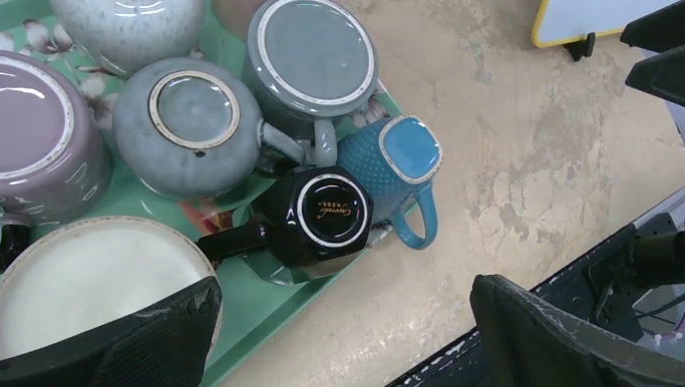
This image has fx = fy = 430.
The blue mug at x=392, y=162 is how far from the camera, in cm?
30.5cm

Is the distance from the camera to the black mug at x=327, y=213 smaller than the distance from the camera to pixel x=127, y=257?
no

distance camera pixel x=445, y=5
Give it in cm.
51.4cm

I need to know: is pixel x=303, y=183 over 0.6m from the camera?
no

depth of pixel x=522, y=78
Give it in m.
0.534m

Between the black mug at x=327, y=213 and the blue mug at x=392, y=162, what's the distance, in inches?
2.6in

